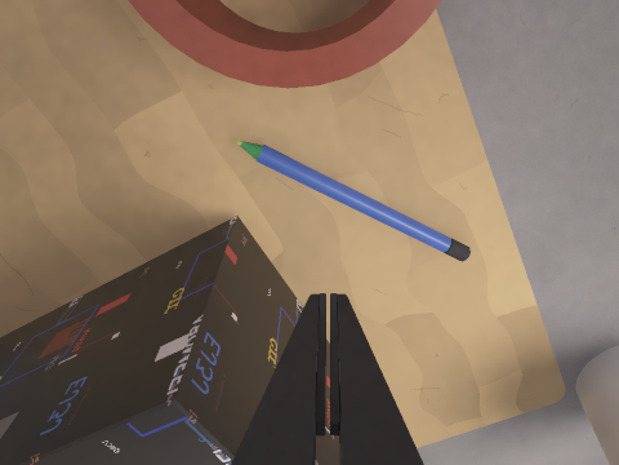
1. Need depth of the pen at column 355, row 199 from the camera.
That's 18.6 centimeters.
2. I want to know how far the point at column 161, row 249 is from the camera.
Roughly 20.8 centimeters.
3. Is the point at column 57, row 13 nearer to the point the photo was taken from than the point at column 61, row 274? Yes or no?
yes
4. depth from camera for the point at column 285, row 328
Roughly 19.1 centimeters.
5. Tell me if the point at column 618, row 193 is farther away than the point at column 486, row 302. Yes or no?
no
